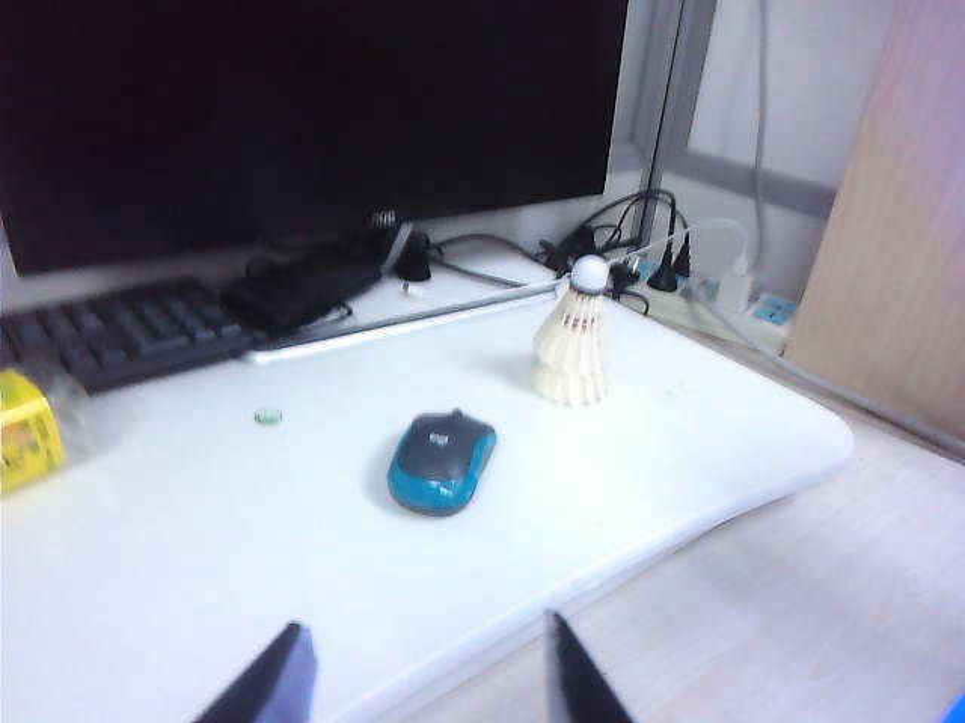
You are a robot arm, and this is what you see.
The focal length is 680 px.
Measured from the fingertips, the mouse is 31.2 cm away.
